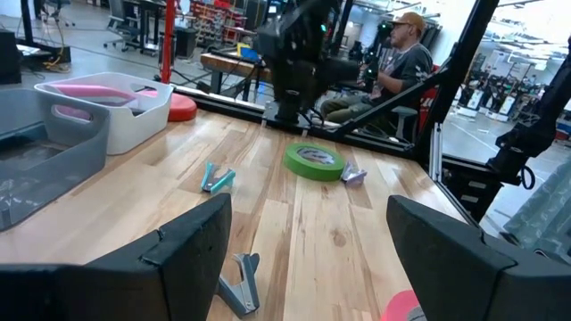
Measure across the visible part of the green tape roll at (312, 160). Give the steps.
Physical span ~ 11.7 cm
Edge pixels: (284, 152), (342, 171)
Span in pixels = sqrt((342 - 284)**2 + (171 - 152)**2) = 61 px
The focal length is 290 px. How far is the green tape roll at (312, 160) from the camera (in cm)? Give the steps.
Depth = focal length * physical span / span in pixels = 290 * 11.7 / 61 = 55.6 cm
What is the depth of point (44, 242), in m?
0.28
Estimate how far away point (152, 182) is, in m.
0.41
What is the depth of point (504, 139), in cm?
77.6
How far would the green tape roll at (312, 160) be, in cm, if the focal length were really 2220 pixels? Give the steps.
Depth = focal length * physical span / span in pixels = 2220 * 11.7 / 61 = 425.8 cm
